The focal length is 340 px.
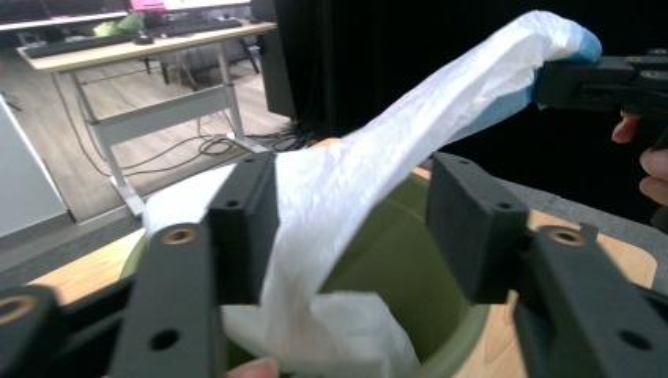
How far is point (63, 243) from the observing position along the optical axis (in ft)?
4.84

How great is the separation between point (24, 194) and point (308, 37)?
1.43m

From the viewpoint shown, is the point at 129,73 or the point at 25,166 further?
the point at 129,73

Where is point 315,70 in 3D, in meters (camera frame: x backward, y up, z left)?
(-1.755, 0.612, 0.092)

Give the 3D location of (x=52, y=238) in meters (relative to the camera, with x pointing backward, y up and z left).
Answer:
(-1.503, -0.220, 1.247)

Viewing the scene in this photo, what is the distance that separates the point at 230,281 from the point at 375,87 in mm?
1685

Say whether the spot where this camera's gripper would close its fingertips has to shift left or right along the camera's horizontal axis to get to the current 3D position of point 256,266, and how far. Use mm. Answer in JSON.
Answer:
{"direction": "left", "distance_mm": 23}

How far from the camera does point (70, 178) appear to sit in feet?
6.30

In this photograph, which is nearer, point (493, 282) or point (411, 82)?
point (493, 282)

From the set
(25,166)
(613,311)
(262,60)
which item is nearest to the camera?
(613,311)

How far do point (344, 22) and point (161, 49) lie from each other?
2.523 feet

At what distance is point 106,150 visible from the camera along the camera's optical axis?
5.503 ft

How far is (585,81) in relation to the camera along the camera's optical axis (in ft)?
0.60

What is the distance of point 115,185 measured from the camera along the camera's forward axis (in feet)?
5.88

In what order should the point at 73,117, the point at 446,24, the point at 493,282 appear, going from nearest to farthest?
the point at 493,282, the point at 446,24, the point at 73,117

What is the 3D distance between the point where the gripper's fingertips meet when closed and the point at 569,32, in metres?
0.16

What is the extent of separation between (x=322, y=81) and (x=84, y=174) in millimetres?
1472

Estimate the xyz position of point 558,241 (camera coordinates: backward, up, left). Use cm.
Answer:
(-7.0, -1.1, -4.6)

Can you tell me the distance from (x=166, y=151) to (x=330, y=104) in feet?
3.85

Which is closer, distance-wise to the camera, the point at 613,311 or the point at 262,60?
the point at 613,311

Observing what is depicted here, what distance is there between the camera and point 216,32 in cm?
152.0

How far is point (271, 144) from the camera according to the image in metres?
2.18

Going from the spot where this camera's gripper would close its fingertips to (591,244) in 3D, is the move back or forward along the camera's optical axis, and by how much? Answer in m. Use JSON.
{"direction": "back", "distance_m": 0.039}

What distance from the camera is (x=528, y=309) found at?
72mm

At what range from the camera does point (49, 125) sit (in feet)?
8.62

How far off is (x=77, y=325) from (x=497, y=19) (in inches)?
51.06

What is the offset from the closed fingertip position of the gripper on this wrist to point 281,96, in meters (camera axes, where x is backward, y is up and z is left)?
(-1.917, 0.542, 0.316)
